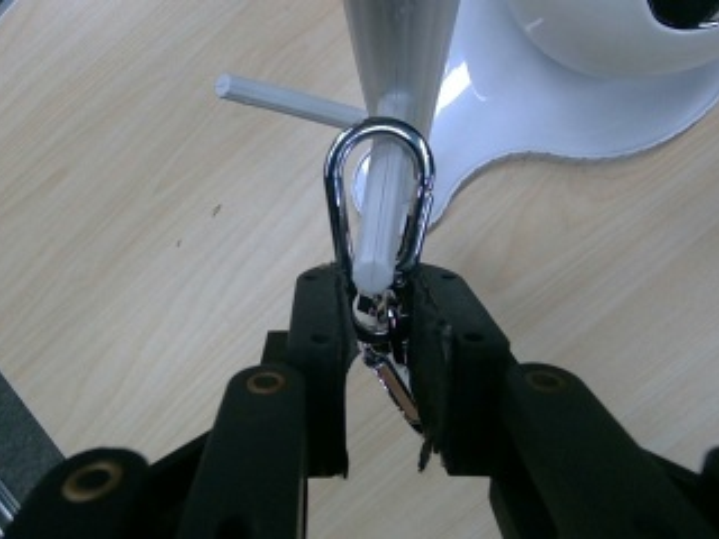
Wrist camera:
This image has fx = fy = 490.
Between pixel column 329, row 95 and pixel column 504, row 171, what's the distance?
A: 0.12 m
B: 0.06 m
A: 0.12 m

Quick one: depth of pixel column 176, row 407?
A: 0.31 m
B: 0.61 m
C: 0.08 m
D: 0.16 m
A: 0.31 m

Depth to pixel column 708, row 34, please.
A: 0.21 m
B: 0.31 m
A: 0.21 m

Is pixel column 153, row 412 less than 0.1 m out from the lens?
A: No
B: Yes
A: No

Report the depth value at pixel column 504, row 171.
A: 0.10 m
B: 0.21 m
C: 0.15 m
D: 0.30 m
D: 0.30 m

